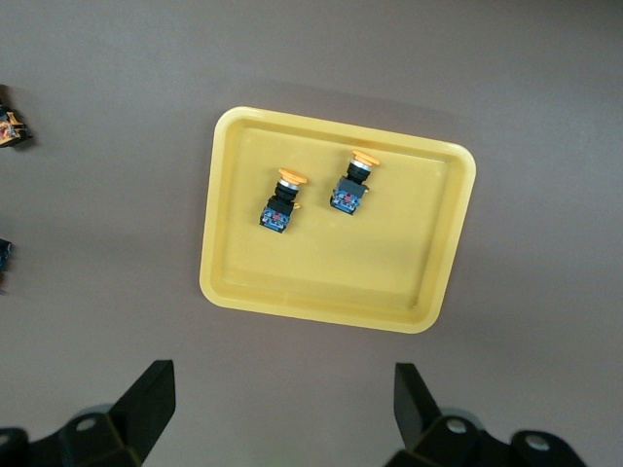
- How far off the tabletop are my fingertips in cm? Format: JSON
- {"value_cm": 36.1}
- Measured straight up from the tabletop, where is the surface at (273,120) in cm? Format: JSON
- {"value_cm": 2.7}
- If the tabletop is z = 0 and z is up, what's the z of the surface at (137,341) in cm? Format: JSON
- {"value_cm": 0.0}
